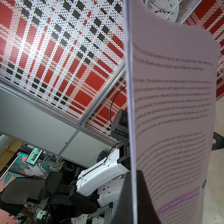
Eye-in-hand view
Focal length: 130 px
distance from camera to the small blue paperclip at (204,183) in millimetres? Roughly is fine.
148 millimeters

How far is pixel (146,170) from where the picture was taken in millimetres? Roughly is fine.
99 millimeters

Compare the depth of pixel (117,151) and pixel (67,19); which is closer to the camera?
pixel (117,151)

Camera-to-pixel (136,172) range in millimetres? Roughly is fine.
84 millimeters

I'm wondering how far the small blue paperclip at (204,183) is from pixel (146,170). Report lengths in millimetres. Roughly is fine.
114 millimeters

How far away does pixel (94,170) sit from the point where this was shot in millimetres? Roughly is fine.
405 millimeters

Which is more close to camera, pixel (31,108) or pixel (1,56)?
pixel (1,56)

